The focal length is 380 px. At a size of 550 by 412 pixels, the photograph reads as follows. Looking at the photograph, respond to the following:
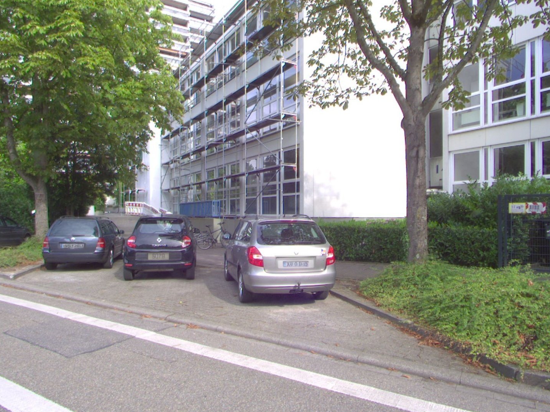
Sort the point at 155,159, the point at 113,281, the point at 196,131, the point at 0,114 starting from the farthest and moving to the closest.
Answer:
1. the point at 155,159
2. the point at 196,131
3. the point at 0,114
4. the point at 113,281

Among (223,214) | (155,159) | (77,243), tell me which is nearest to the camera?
(77,243)

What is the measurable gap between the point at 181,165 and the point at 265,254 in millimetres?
21249

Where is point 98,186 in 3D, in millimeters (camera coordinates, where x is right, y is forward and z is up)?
(-9812, 20872, 1046)

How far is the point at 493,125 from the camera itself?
15900mm

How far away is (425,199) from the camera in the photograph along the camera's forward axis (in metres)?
6.83

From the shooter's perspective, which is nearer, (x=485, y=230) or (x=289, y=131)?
(x=485, y=230)

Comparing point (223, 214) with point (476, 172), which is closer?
point (476, 172)

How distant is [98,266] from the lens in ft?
36.0

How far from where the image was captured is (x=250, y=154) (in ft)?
63.1

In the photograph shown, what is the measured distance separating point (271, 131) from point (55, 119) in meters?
9.27

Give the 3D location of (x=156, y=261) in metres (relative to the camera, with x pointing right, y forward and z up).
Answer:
(-2.71, 8.62, -1.22)

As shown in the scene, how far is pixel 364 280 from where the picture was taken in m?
8.90

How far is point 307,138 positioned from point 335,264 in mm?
9879

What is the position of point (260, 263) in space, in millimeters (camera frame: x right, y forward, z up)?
(-225, 5988, -884)

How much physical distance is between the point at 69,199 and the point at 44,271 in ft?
37.5

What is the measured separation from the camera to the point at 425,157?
6.79 m

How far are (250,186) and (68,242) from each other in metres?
10.6

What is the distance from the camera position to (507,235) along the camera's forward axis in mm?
9626

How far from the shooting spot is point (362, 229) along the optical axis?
38.2ft

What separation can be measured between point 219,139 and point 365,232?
13893 millimetres

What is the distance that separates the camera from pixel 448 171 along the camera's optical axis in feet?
57.7

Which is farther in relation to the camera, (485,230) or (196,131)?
(196,131)
